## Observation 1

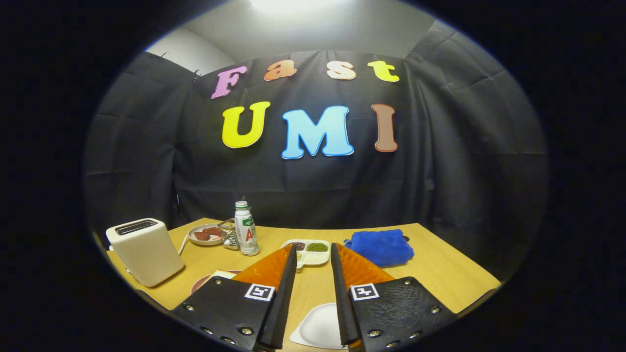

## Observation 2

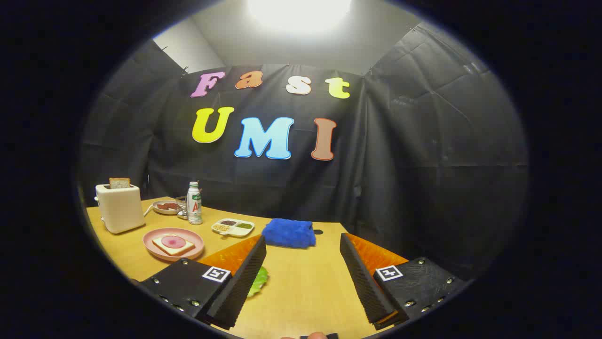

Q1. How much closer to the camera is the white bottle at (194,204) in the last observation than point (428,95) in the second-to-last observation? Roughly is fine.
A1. 5 in

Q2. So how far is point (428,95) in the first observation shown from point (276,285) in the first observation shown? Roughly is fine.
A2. approximately 45 in

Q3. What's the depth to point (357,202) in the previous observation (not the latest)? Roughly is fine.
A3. approximately 32 in

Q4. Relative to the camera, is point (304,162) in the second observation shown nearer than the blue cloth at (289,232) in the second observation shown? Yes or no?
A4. no

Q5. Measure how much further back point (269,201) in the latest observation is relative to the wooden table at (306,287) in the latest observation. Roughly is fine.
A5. approximately 26 in

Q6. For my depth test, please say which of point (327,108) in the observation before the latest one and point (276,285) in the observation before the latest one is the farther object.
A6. point (327,108) in the observation before the latest one

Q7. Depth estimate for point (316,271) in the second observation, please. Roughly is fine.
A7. approximately 13 in

